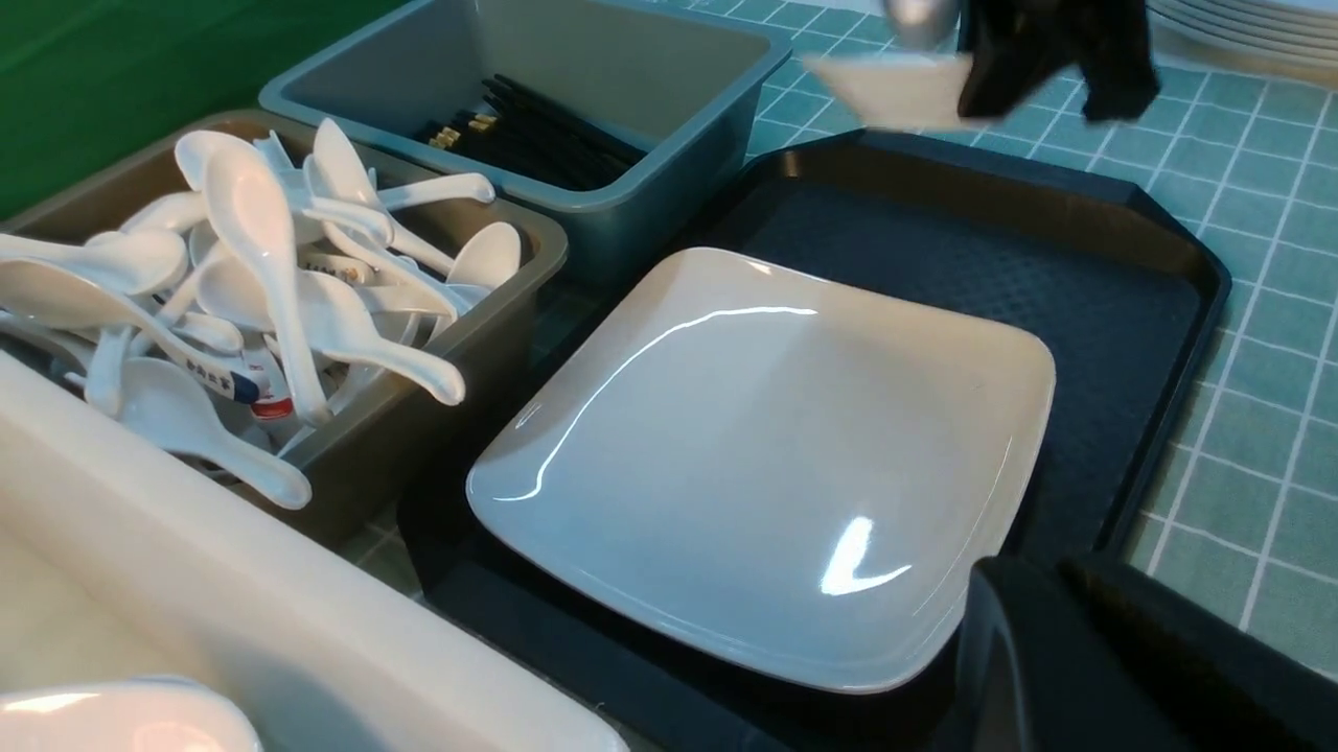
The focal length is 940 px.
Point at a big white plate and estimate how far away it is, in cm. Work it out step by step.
Position in the image: (755, 473)
Edges: (550, 381), (1001, 540)
Apparent size = √((1001 − 550)² + (540 − 381)²) = 478 px
Physical size ≈ 24.5 cm
Depth = focal length × physical size / apparent size = 940 × 24.5 / 478 = 48.2 cm
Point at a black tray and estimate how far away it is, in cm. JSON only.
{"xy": [1015, 241], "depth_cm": 59.4}
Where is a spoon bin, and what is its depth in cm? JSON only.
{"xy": [360, 455], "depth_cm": 42.8}
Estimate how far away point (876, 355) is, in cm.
52.0
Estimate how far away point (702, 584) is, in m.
0.428
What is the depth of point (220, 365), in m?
0.445
